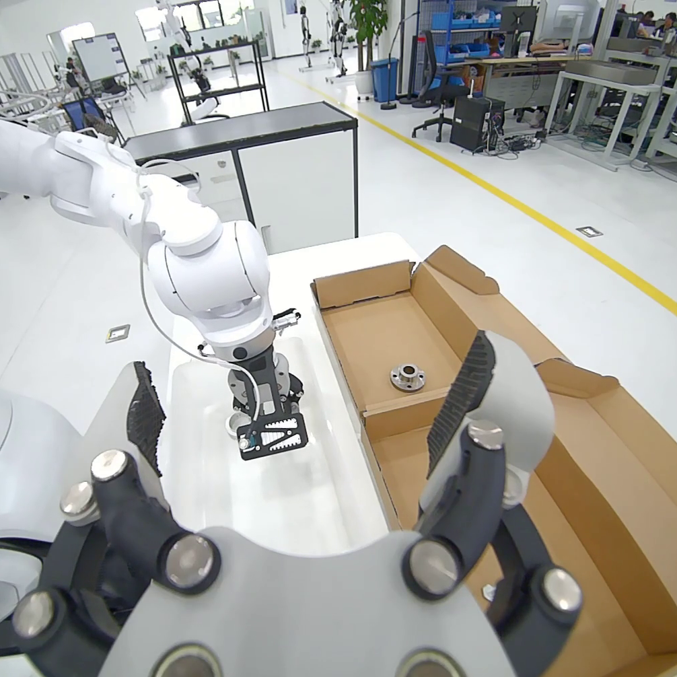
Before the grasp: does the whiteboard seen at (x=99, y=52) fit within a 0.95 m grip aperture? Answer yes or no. Yes
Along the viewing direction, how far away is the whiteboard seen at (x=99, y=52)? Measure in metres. Approximately 4.06 m
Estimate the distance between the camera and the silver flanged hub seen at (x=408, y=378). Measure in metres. Approximately 0.52 m
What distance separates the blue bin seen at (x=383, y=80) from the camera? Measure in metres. Approximately 4.47 m
